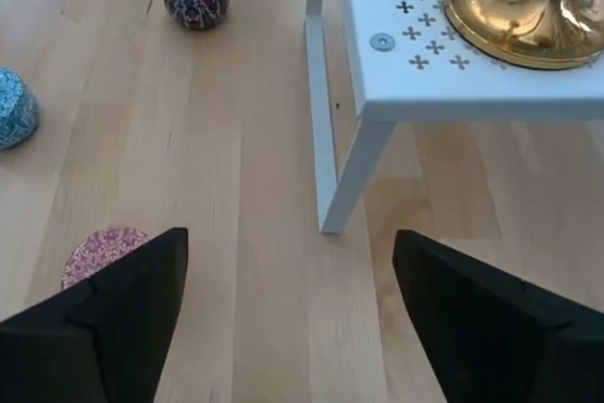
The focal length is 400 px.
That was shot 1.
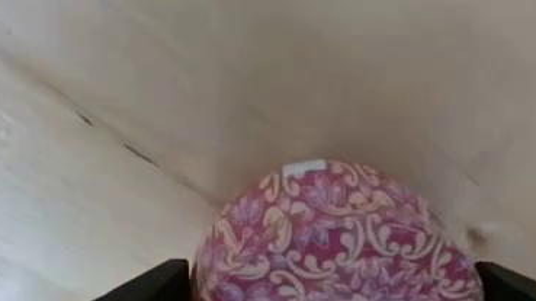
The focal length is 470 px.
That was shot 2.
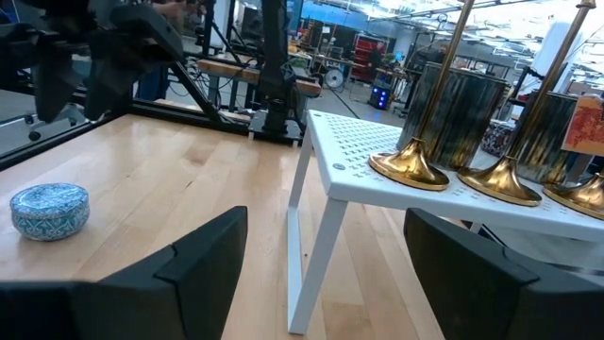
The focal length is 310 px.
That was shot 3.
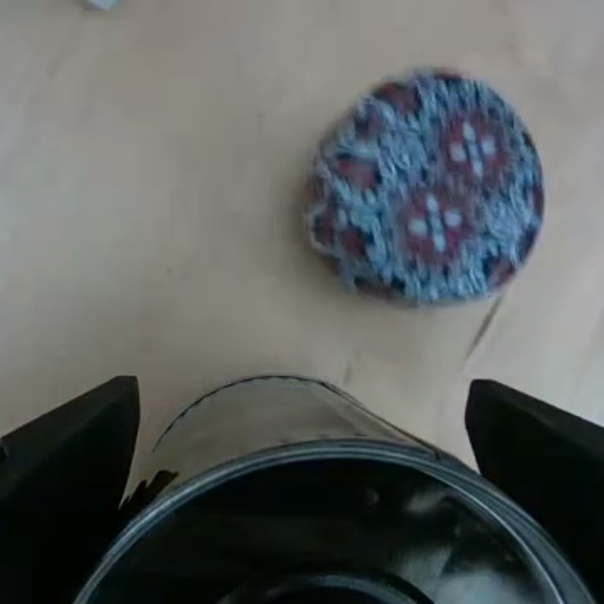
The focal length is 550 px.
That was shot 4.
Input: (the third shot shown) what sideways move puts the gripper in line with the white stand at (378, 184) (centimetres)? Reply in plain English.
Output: Around 4.4cm to the right.
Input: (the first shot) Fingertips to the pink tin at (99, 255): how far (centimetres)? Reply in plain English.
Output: It measures 17.0cm.
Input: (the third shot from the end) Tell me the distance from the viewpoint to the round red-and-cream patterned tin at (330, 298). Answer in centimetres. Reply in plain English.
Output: About 8.7cm from the camera.
